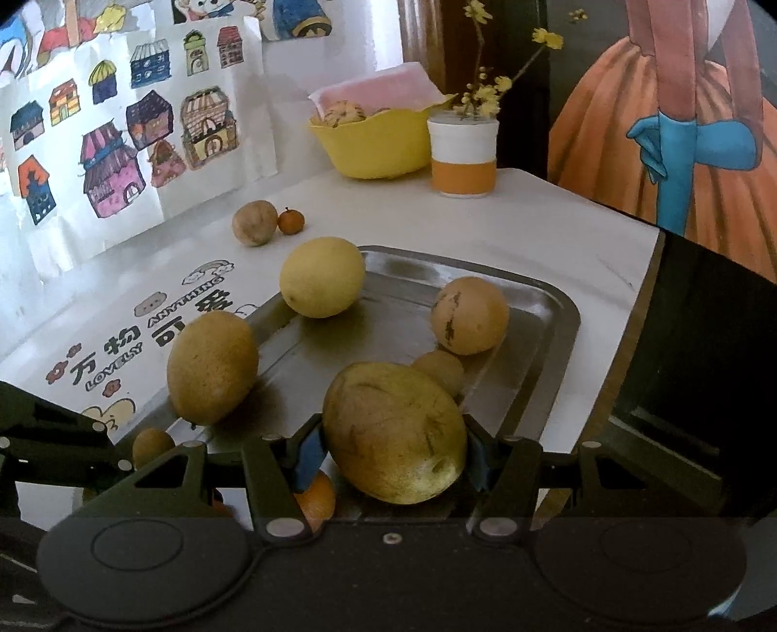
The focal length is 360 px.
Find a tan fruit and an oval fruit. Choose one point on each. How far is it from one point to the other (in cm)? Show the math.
Tan fruit: pixel (470, 312), depth ≈ 19.1 cm
Oval fruit: pixel (395, 433), depth ≈ 10.4 cm
Offset across the image ≈ 5.8 cm
Depth offset = 19.1 - 10.4 = 8.7 cm
Distance = √(offset across the image² + depth offset²) = √(5.8² + 8.7²) = 10.5 cm
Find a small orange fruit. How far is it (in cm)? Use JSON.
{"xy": [316, 501], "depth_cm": 11.7}
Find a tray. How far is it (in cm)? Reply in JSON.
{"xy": [511, 385], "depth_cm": 18.8}
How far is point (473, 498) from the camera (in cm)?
13.1
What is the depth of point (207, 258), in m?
0.354
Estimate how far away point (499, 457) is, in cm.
9.4
